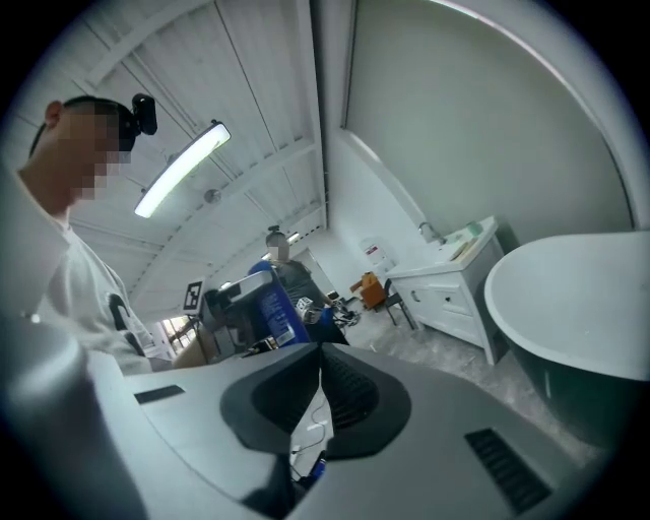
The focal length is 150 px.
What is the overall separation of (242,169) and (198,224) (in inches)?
38.07

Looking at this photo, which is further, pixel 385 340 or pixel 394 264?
pixel 394 264

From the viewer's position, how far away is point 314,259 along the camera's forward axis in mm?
4459

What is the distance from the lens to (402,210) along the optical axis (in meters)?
1.48

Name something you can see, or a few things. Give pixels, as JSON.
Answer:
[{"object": "bathtub", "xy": [579, 304]}]

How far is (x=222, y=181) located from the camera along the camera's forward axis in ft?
5.54

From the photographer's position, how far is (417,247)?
5.226 feet

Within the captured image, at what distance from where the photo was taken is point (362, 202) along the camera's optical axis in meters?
2.19

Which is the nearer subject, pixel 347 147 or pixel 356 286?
pixel 347 147

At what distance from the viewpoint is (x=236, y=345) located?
207 millimetres

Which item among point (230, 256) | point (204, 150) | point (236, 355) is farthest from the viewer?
point (230, 256)

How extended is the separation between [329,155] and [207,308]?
8.615ft

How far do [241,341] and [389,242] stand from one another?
229.5 centimetres

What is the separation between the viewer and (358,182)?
75.76 inches

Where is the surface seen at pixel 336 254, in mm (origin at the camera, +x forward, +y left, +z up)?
(4432, -435, 376)

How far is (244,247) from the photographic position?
3566mm

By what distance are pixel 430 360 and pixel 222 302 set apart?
62.20 inches

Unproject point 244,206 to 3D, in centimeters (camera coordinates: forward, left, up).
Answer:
(238.5, 132.8, 104.5)
